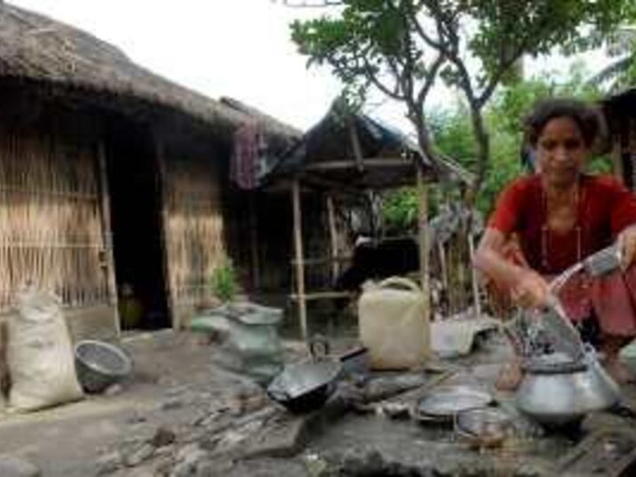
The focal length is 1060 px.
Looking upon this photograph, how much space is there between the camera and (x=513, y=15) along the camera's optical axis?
33.8 ft

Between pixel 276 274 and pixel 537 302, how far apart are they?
12.0 meters

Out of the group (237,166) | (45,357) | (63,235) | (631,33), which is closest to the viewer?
(45,357)

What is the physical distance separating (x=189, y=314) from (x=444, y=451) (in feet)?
27.2

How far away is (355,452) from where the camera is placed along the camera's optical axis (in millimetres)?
4304

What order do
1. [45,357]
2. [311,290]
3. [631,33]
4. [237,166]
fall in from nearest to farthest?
1. [45,357]
2. [237,166]
3. [311,290]
4. [631,33]

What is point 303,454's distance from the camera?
4.76 metres

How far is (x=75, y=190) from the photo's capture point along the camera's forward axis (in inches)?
408

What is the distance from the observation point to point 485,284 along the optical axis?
5756 millimetres

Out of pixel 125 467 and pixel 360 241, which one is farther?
pixel 360 241

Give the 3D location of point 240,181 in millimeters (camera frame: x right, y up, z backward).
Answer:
(-1020, 750, -13885)

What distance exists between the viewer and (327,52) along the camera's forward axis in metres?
10.2

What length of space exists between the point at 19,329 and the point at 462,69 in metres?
4.93

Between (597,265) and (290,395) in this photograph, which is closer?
(597,265)

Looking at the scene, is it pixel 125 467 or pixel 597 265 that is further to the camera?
pixel 125 467

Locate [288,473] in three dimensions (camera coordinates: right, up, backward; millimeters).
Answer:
(-124, -988, -4449)

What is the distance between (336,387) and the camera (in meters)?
5.48

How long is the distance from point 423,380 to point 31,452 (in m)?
2.51

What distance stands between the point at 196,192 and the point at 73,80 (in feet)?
13.9

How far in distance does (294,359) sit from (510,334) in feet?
13.7

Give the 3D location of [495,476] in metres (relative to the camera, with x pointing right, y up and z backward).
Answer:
(0.66, -0.88, -3.92)

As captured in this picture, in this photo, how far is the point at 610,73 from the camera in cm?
2285

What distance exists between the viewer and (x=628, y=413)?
15.1 ft
